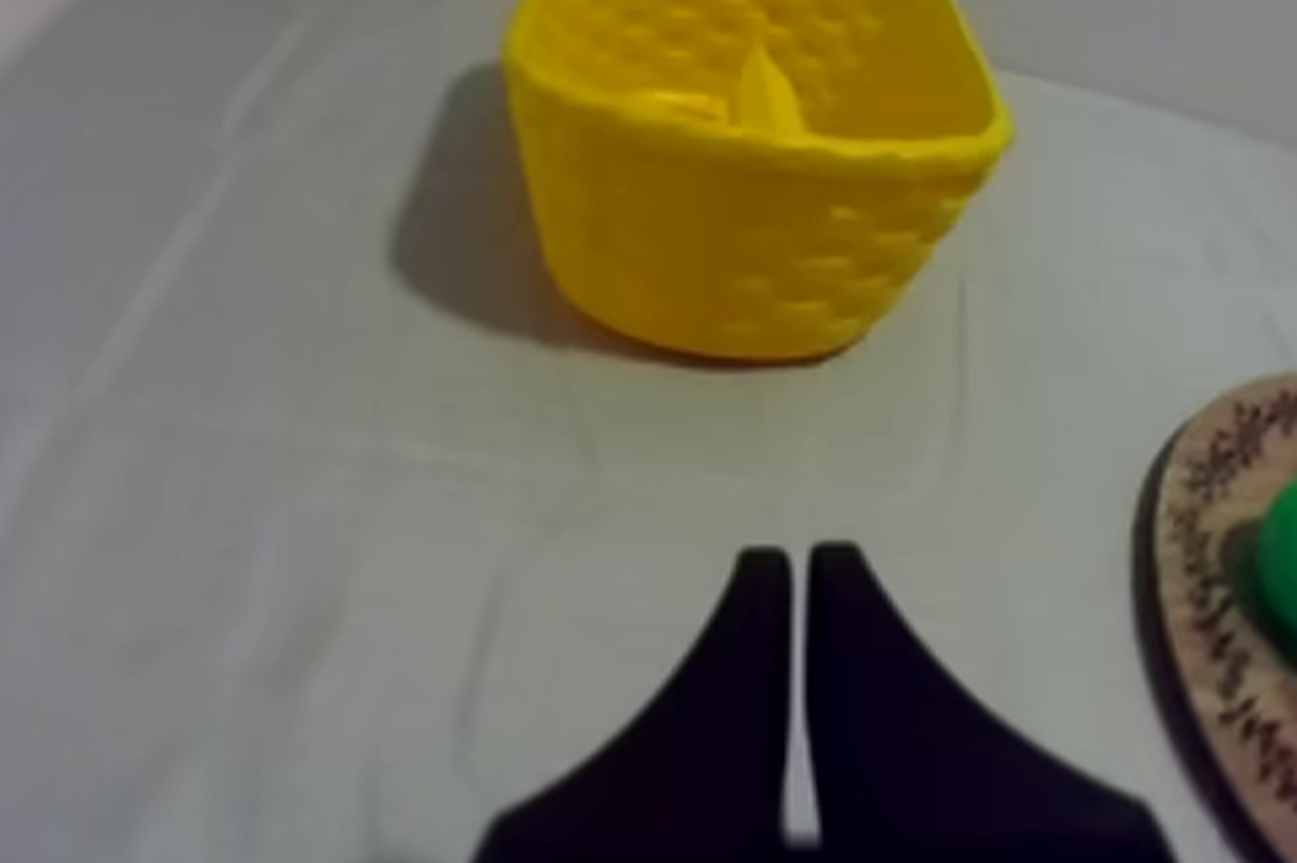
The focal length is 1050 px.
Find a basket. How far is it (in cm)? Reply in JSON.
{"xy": [742, 173], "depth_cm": 34.7}
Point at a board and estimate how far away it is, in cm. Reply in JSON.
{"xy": [1201, 583], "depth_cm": 37.8}
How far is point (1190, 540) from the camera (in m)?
0.392
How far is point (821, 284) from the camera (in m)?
0.400
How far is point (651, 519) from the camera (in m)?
0.361
